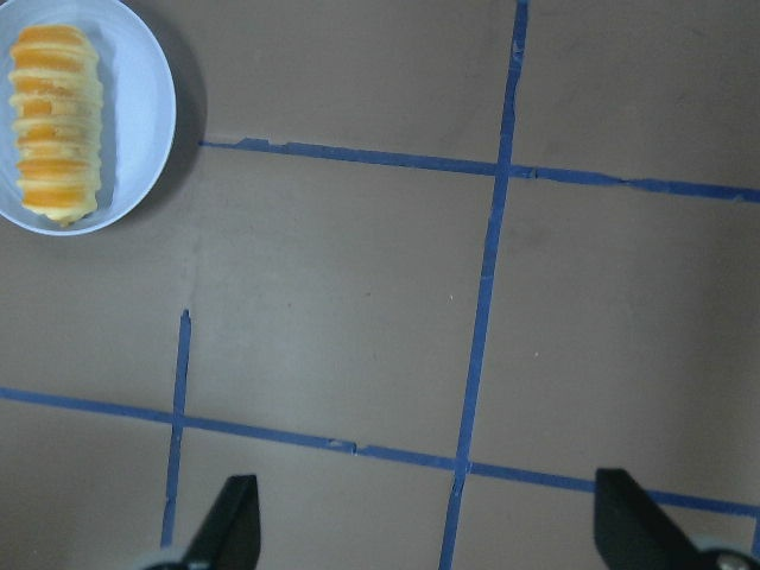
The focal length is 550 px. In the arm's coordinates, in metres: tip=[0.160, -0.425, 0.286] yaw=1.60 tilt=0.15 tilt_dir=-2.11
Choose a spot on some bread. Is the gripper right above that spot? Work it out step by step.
Bread: pixel (56, 100)
Going straight down, the gripper lands at: (443, 351)
Gap right in the image ~ -0.293 m
Gap up in the image ~ 0.204 m
Image right, in the arm's axes = (cos(yaw), sin(yaw)) = (cos(1.60), sin(1.60)) = (-0.029, 1.000)
Image up, in the arm's axes = (-sin(yaw), cos(yaw)) = (-1.000, -0.029)
Move = gap right * image right + gap up * image up = -0.293 * (-0.029, 1.000) + 0.204 * (-1.000, -0.029) = (-0.196, -0.299) m
New position = tip + move = (0.160, -0.425) + (-0.196, -0.299) = (-0.036, -0.724) m
Length of the move = sqrt((-0.196)**2 + (-0.299)**2) = 0.358 m
Lined up (within 0.02 m)? 0.358 >= 0.02, so no
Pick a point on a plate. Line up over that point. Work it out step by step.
Plate: pixel (133, 68)
Going straight down, the gripper lands at: (443, 351)
Gap right in the image ~ -0.251 m
Gap up in the image ~ 0.239 m
Image right, in the arm's axes = (cos(yaw), sin(yaw)) = (cos(1.60), sin(1.60)) = (-0.029, 1.000)
Image up, in the arm's axes = (-sin(yaw), cos(yaw)) = (-1.000, -0.029)
Move = gap right * image right + gap up * image up = -0.251 * (-0.029, 1.000) + 0.239 * (-1.000, -0.029) = (-0.232, -0.258) m
New position = tip + move = (0.160, -0.425) + (-0.232, -0.258) = (-0.072, -0.683) m
Length of the move = sqrt((-0.232)**2 + (-0.258)**2) = 0.347 m
Lined up before moving (within 0.02 m)? 0.347 >= 0.02, so no
